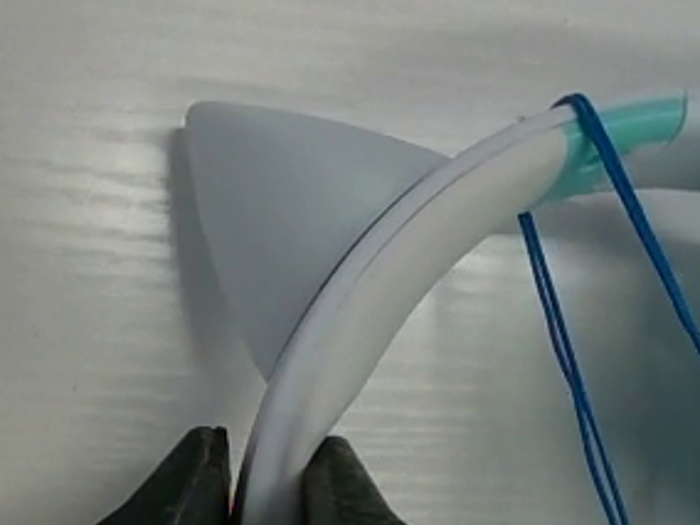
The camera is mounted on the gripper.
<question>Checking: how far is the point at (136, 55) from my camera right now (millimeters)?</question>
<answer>181 mm</answer>
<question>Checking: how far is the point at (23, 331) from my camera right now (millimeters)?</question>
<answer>167 mm</answer>
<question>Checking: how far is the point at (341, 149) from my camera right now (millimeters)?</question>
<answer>163 mm</answer>
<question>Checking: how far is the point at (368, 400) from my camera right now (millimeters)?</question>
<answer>186 mm</answer>
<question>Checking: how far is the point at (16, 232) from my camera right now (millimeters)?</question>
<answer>169 mm</answer>
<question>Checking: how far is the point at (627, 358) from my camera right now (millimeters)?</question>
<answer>207 mm</answer>
